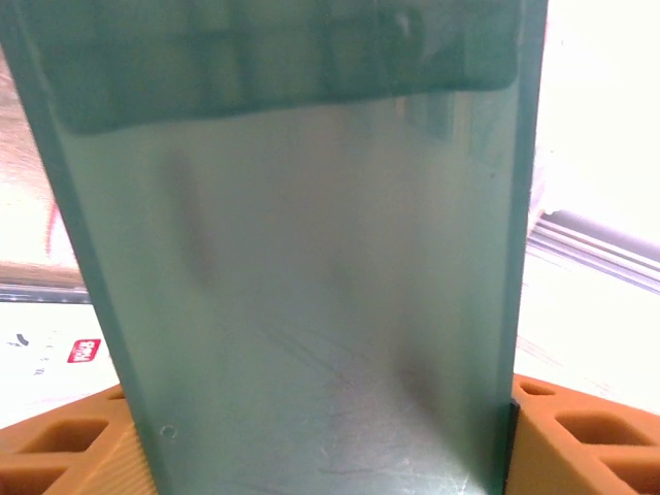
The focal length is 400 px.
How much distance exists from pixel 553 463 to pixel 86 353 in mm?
183

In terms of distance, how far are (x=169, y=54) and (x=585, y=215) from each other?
3.262 feet

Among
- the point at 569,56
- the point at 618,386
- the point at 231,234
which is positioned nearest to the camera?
the point at 231,234

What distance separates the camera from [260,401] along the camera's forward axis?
0.210 feet

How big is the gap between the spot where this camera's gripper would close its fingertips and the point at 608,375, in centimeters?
83.5

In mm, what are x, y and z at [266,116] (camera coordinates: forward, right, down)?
(49, -7, -16)

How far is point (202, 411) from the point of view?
6.4cm

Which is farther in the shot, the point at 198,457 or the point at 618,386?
the point at 618,386

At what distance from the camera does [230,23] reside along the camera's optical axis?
4.5cm

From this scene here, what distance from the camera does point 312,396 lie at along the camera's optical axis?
2.53 inches

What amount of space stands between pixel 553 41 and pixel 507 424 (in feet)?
1.793

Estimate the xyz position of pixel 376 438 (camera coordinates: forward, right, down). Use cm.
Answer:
(6.8, 0.9, 3.3)

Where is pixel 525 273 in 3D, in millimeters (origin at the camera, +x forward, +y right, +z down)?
(861, 430, 62)

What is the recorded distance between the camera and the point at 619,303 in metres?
0.775

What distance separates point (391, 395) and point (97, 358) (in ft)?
0.540

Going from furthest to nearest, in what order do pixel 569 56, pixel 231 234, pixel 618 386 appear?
pixel 618 386, pixel 569 56, pixel 231 234

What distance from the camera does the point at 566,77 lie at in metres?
0.577

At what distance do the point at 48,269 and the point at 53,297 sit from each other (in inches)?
0.44

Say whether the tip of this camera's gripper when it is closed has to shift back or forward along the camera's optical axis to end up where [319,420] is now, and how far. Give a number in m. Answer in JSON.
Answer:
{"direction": "back", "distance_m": 0.028}

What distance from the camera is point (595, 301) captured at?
0.790 m

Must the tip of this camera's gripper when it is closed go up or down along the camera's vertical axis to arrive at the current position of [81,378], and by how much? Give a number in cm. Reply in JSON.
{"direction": "down", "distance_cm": 2.6}

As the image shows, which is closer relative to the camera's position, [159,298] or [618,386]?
[159,298]

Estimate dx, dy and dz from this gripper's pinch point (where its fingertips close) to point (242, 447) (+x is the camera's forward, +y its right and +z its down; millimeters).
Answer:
(-27, -15, 0)

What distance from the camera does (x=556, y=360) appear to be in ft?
2.490

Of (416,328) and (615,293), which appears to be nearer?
(416,328)

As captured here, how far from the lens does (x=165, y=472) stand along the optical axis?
0.064 m

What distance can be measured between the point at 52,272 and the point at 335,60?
0.159 m
